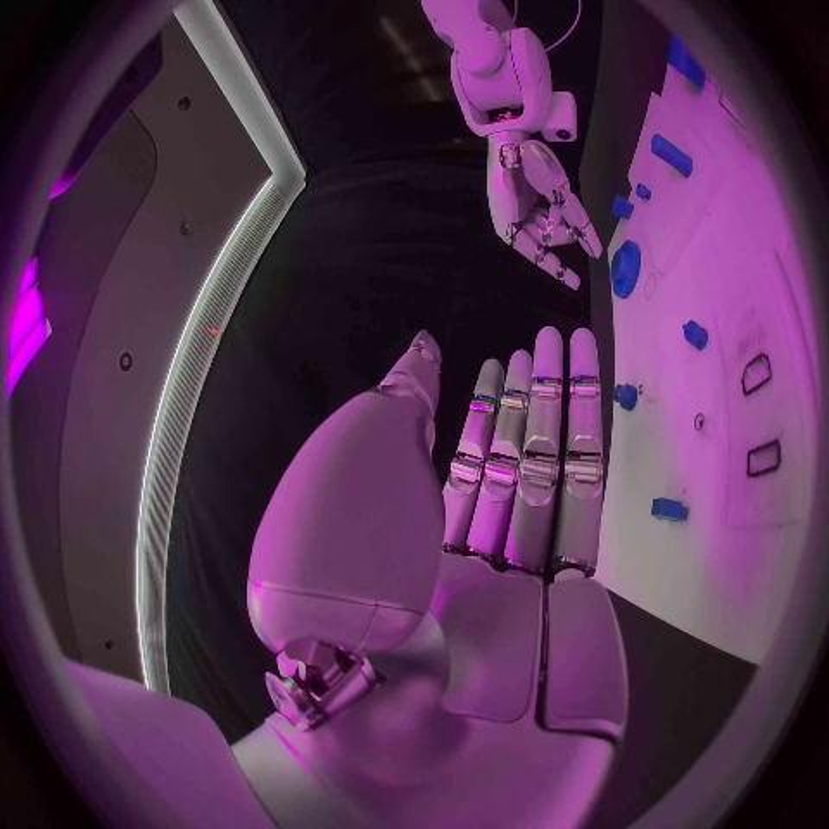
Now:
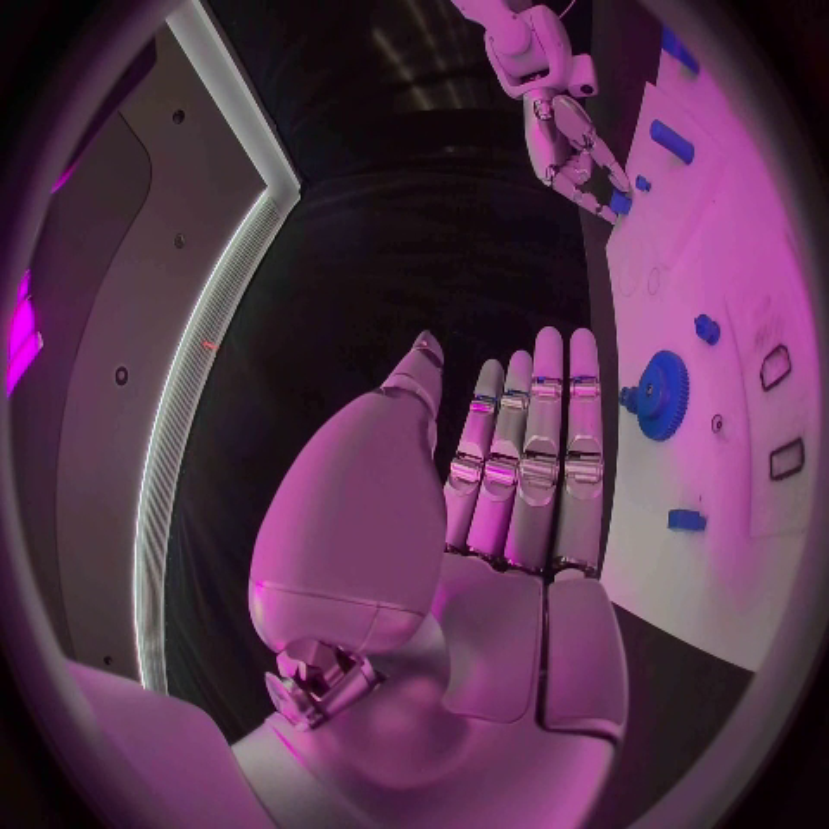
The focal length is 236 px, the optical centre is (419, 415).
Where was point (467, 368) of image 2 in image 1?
[469, 364]
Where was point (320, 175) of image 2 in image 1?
[326, 163]
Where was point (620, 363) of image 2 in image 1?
[617, 362]
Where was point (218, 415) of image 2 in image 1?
[221, 400]
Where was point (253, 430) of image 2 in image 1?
[256, 416]
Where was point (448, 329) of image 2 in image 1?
[450, 322]
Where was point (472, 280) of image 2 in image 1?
[476, 273]
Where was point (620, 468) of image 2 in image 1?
[612, 461]
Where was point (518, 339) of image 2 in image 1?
[520, 333]
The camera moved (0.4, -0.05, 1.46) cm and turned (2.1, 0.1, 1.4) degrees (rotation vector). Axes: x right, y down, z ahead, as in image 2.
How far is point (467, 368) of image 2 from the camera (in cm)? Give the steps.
Same point in image 1: (469, 364)
Lens distortion: too large to triangulate
Estimated depth ≈ 59.1 cm
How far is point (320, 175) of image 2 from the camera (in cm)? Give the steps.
Same point in image 1: (326, 163)
Lens distortion: too large to triangulate
Estimated depth ≈ 101.6 cm
